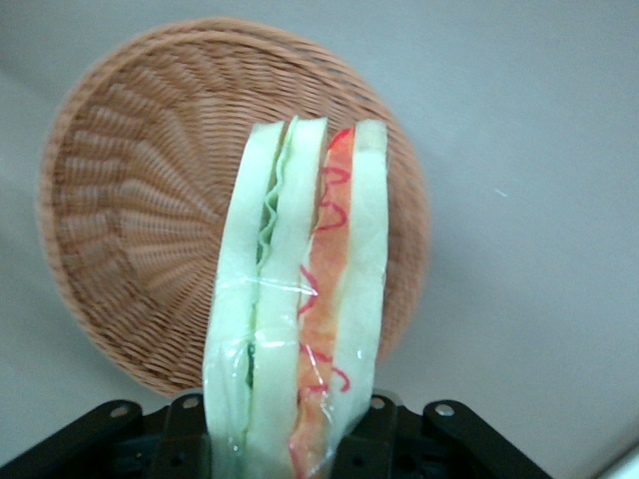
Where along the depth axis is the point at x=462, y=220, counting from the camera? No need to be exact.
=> roughly 31 cm
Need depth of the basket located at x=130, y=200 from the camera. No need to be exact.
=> roughly 33 cm
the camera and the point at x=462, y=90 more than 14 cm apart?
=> yes
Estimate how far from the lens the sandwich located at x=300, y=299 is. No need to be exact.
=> roughly 9 cm
